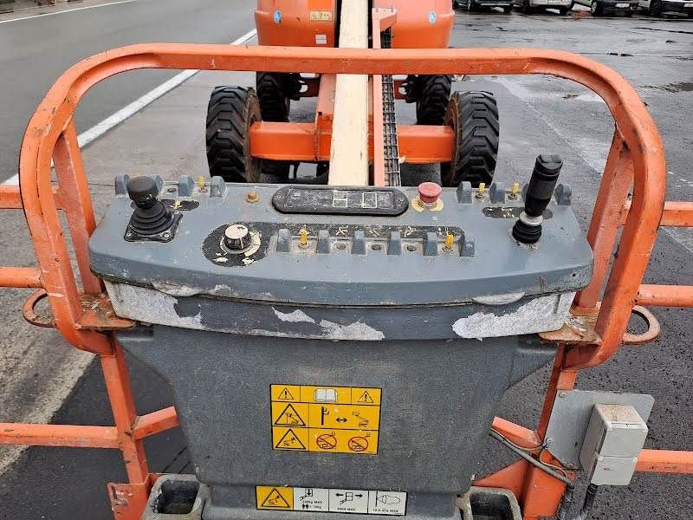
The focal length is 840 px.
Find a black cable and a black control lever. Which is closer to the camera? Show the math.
Black cable: at (530, 458), depth: about 154.5 cm
Black control lever: at (537, 198), depth: about 122.2 cm
Depths: 122.2 < 154.5
Answer: black control lever
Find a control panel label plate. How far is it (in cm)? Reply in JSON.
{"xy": [330, 501], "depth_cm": 152.4}
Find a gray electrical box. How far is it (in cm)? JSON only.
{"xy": [612, 444], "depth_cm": 143.5}
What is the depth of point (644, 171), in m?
1.184
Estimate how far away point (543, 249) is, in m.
1.243
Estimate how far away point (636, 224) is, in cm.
120.2
